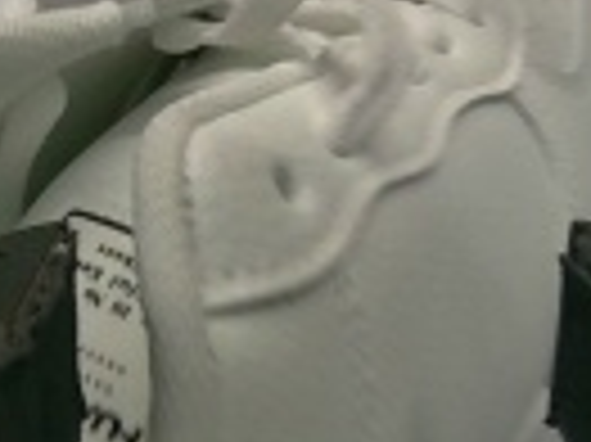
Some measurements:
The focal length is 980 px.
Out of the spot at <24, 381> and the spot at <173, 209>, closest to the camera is the spot at <24, 381>.
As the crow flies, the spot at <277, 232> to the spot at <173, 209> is 13 mm.
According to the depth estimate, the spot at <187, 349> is 100 mm from the camera.
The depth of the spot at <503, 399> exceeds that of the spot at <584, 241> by 68 mm.
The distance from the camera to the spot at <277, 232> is 115 mm.
